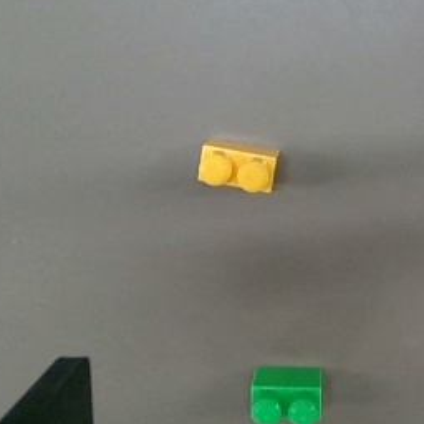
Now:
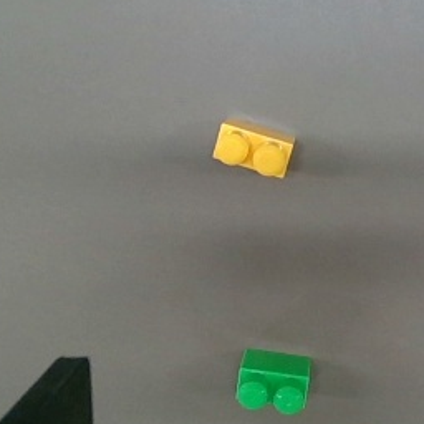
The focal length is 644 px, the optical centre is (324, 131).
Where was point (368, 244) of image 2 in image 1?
[365, 247]
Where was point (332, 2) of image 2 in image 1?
[298, 11]
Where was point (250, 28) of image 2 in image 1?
[221, 47]
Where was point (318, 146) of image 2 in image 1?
[303, 157]
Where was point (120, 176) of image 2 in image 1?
[110, 209]
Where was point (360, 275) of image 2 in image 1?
[360, 280]
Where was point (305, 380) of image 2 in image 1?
[318, 391]
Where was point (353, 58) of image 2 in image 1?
[327, 65]
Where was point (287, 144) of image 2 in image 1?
[270, 159]
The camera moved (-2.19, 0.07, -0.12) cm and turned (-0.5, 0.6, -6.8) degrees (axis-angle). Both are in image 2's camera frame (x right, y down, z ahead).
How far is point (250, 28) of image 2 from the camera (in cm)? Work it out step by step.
Match in image 1: (221, 47)
Lens distortion: small
Corrected for the turn = (221, 47) rotated by (0.5, -0.6, 6.8) degrees = (225, 29)
Disparity in x = 225 - 250 = -25 px
Pixels from centre = 225 - 324 = -99 px
Depth = (focal length * move right - pixels from centre * move ahead) / disparity = (644 * (-2.19) - (-99) * (-0.12)) / (-25) = (-1410.36 - 11.88) / (-25) = -1422.24 / (-25) = 56.9 cm
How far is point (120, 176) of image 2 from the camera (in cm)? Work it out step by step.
Match in image 1: (110, 209)
Lens distortion: small
Corrected for the turn = (110, 209) rotated by (0.5, -0.6, 6.8) degrees = (95, 177)
Disparity in x = 95 - 120 = -25 px
Pixels from centre = 95 - 324 = -229 px
Depth = (focal length * move right - pixels from centre * move ahead) / disparity = (644 * (-2.19) - (-229) * (-0.12)) / (-25) = (-1410.36 - 27.48) / (-25) = -1437.84 / (-25) = 57.5 cm
